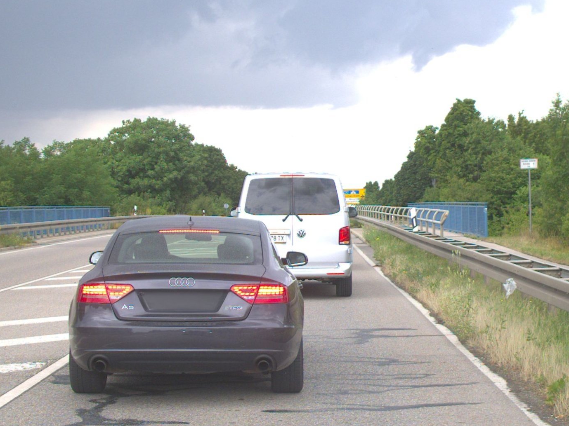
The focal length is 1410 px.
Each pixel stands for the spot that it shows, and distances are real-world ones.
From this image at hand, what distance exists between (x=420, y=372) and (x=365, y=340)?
9.94ft

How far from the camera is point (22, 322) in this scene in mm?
17800

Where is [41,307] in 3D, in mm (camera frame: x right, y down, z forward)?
(-3474, 1347, 20318)

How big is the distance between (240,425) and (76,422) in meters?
1.17

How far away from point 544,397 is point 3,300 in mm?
12360

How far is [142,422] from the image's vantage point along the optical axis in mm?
9745

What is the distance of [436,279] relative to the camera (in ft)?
75.2

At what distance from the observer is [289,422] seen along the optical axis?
32.4ft

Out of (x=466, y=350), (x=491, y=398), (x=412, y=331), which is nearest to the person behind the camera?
(x=491, y=398)

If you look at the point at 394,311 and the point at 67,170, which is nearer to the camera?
the point at 394,311

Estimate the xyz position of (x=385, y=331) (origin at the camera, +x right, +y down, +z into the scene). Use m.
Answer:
(1.18, 1.38, 16.60)

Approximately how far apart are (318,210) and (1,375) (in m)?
9.64

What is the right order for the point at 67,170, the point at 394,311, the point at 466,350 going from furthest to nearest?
1. the point at 67,170
2. the point at 394,311
3. the point at 466,350

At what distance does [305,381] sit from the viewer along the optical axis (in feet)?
35.6

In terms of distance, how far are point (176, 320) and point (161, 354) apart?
26 centimetres

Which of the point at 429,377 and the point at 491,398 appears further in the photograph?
the point at 429,377

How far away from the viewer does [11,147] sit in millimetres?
76011

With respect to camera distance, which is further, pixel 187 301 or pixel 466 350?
pixel 466 350

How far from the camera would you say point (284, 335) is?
33.7ft

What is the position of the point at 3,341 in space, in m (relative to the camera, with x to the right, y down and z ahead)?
(-3.05, 1.38, 15.39)

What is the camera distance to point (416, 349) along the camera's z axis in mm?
14610

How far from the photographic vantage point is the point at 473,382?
1190 cm

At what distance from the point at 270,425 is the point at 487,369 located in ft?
12.4
